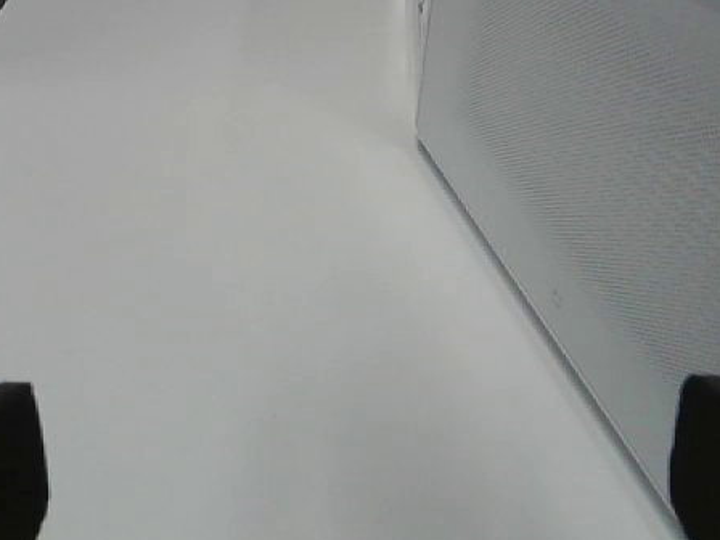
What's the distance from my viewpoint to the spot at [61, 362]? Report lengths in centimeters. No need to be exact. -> Approx. 42 cm.
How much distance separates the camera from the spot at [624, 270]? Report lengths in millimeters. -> Approx. 347 mm.
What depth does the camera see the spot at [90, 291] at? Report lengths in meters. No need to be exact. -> Approx. 0.45 m.
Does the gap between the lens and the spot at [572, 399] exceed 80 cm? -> Nope.
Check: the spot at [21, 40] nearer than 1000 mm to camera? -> Yep.
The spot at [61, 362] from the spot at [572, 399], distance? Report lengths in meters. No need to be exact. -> Approx. 0.26 m.
